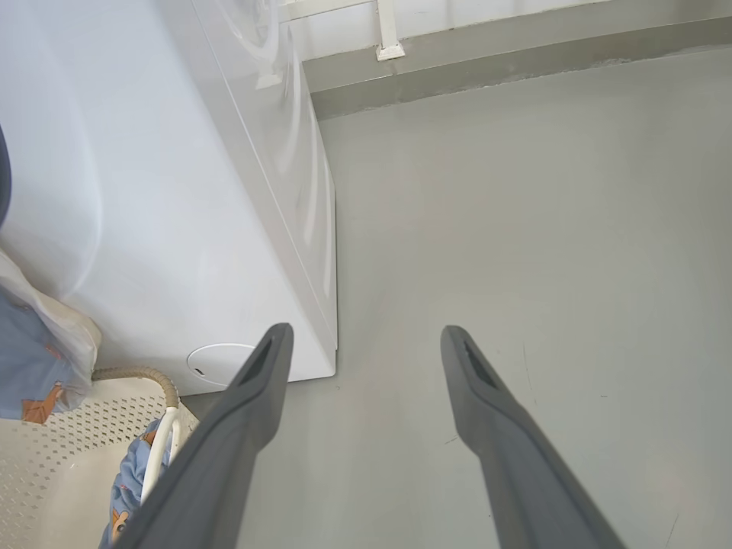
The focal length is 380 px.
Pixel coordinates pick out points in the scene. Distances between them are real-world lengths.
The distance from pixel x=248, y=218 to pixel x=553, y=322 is 37.4 centimetres.
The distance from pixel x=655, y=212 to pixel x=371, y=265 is 40.2 centimetres.
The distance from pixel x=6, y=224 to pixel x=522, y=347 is 50.2 centimetres.
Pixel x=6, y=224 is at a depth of 27.0 centimetres.
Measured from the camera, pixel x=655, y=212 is 52.4 centimetres away.
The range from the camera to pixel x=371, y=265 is 56.6 centimetres.
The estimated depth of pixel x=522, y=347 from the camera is 44.1 centimetres.
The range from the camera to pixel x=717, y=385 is 36.8 centimetres.
